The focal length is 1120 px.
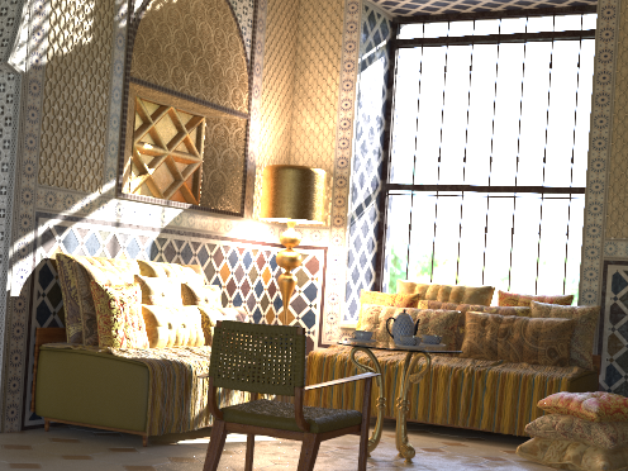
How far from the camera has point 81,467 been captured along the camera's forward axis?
811 cm

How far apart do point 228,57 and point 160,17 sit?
4.58 ft

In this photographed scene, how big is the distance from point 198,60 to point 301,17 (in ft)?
8.08

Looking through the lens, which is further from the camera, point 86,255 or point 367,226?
point 367,226

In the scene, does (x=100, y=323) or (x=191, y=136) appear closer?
(x=100, y=323)

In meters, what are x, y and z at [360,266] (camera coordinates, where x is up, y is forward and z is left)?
(-0.39, 14.01, -0.57)

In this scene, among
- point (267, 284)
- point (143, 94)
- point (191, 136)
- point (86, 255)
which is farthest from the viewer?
point (267, 284)

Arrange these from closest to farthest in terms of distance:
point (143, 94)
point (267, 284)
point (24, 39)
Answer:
point (24, 39), point (143, 94), point (267, 284)

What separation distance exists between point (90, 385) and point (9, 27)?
10.3 ft

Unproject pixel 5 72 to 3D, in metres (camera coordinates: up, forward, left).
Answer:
(1.41, 9.62, 2.66)

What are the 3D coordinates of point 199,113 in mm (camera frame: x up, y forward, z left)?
(1367, 12563, 1287)

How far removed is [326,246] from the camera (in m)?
13.7

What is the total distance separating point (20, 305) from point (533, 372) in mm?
5058

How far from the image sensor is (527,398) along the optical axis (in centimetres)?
1114

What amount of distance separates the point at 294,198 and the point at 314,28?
2.51 metres

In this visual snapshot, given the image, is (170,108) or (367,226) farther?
(367,226)

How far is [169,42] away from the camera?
455 inches

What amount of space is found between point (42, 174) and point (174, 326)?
1853 millimetres

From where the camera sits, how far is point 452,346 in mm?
12194

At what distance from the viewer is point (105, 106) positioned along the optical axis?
10661 millimetres

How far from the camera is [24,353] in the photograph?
9727 millimetres

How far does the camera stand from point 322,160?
45.4 feet

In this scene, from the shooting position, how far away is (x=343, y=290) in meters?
13.6
